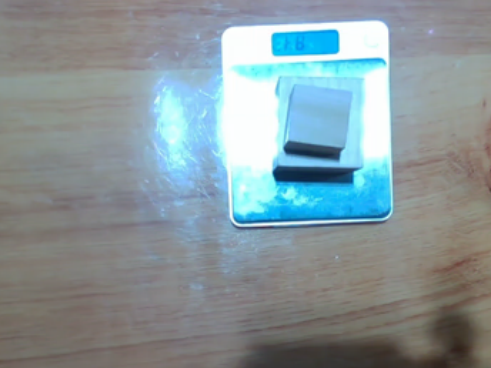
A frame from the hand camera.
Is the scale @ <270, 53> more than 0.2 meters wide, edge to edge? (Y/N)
N
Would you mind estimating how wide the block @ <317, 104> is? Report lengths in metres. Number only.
0.031
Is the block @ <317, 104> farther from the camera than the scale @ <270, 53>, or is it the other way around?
scale
